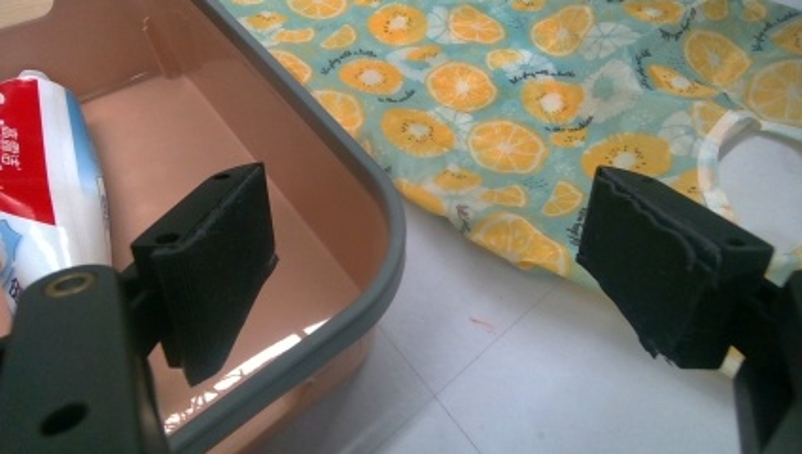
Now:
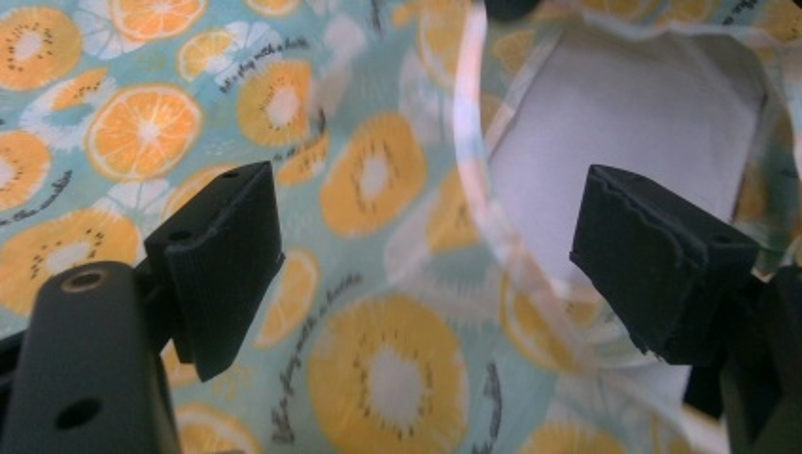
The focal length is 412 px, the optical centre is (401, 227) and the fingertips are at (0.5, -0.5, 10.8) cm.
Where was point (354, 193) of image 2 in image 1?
[607, 163]
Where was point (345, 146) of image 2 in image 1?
[600, 140]
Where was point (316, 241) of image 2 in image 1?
[577, 178]
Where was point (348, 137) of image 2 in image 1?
[604, 136]
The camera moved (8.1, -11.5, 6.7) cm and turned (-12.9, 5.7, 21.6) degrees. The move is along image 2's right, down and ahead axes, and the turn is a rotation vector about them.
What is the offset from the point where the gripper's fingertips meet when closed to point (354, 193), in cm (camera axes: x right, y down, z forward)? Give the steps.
Same point in image 1: (607, 163)
Lens distortion: small
With the camera's turn undone = (607, 163) rotated by (12.9, -5.7, -21.6) degrees = (517, 1)
Shift in y = 1 - 193 = -192 px
Pixels from centre = 1 - 227 = -226 px
Depth = (focal length * move down - pixels from centre * move ahead) / shift = (412 * (-11.5) - (-226) * 6.7) / (-192) = (-4738 - (-1514.2)) / (-192) = -3223.8 / (-192) = 16.8 cm
Right of the camera = (x - centre x) * depth / focal length = (354 - 401) * 16.8 / 412 = -1.9 cm
Down from the camera = (y - centre y) * depth / focal length = (193 - 227) * 16.8 / 412 = -1.4 cm
From the fingertips = (right, down, depth) - fingertips = (-1.9, -1.4, 16.8) - (0.5, -0.5, 10.8) = (-2.4, -0.9, 6.0) cm
If I closed now, would that point be between the fingertips? no
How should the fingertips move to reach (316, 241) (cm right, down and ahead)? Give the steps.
Same point in image 1: (577, 178)
Lens distortion: small
With the camera's turn undone = (577, 178) rotated by (12.9, -5.7, -21.6) degrees = (493, 28)
Shift in y = 28 - 241 = -213 px
Pixels from centre = 28 - 227 = -199 px
Depth = (focal length * move down - pixels from centre * move ahead) / shift = (412 * (-11.5) - (-199) * 6.7) / (-213) = (-4738 - (-1333.3)) / (-213) = -3404.7 / (-213) = 16.0 cm
Right of the camera = (x - centre x) * depth / focal length = (316 - 401) * 16.0 / 412 = -3.3 cm
Down from the camera = (y - centre y) * depth / focal length = (241 - 227) * 16.0 / 412 = 0.5 cm
From the fingertips = (right, down, depth) - fingertips = (-3.3, 0.5, 16.0) - (0.5, -0.5, 10.8) = (-3.8, 1.0, 5.2) cm
If I closed now, would that point be between the fingertips? no
